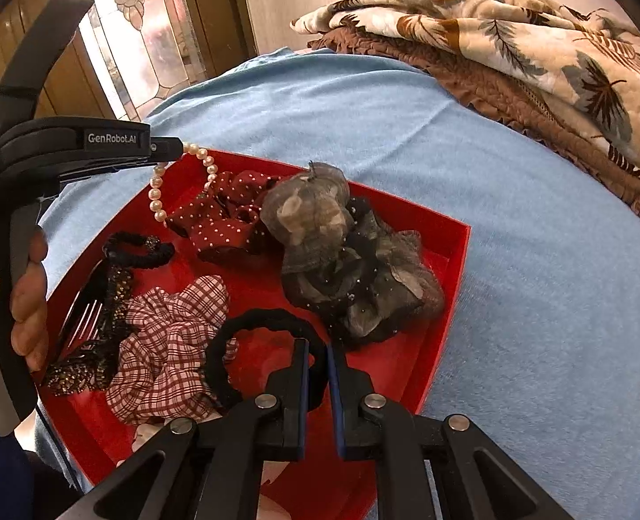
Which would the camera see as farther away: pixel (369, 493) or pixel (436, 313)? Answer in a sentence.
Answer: When pixel (369, 493) and pixel (436, 313) are compared by camera distance, the farther is pixel (436, 313).
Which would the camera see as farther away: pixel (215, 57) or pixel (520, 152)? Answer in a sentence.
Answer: When pixel (215, 57) and pixel (520, 152) are compared by camera distance, the farther is pixel (215, 57).
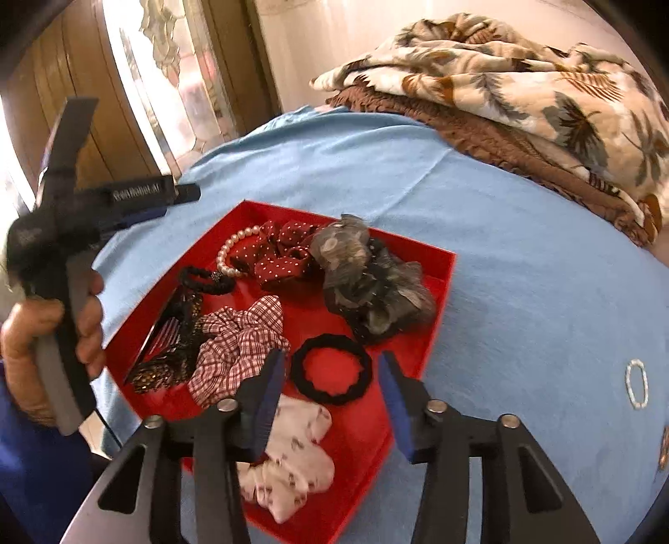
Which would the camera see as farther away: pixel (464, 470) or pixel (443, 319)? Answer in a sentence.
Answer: When pixel (464, 470) and pixel (443, 319) are compared by camera distance, the farther is pixel (443, 319).
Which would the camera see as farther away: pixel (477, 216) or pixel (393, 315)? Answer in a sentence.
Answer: When pixel (477, 216) and pixel (393, 315) are compared by camera distance, the farther is pixel (477, 216).
